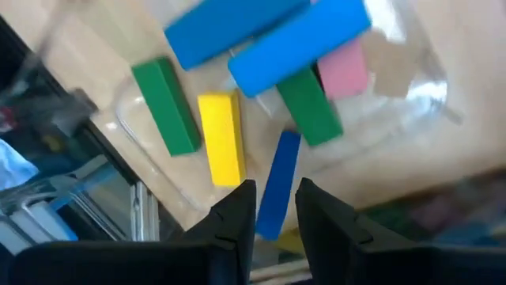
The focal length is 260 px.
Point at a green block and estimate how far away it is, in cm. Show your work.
Location: (155, 76)
Edge pixels: (148, 61), (189, 152)
Span in the image = sqrt((189 - 148)**2 + (152 - 61)**2) = 100 px
Physical span ~ 7.4 cm
Distance from the camera = focal length * physical span / span in the image = 260 * 7.4 / 100 = 19.2 cm
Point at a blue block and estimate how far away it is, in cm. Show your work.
Location: (334, 20)
Edge pixels: (287, 22), (311, 62)
Span in the image = sqrt((311 - 287)**2 + (62 - 22)**2) = 47 px
Physical span ~ 2.4 cm
Distance from the camera = focal length * physical span / span in the image = 260 * 2.4 / 47 = 13.3 cm
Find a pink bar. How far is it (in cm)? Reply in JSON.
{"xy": [341, 66], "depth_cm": 14.7}
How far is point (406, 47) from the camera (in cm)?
15.1
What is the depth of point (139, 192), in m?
0.27
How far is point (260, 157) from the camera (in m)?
0.21
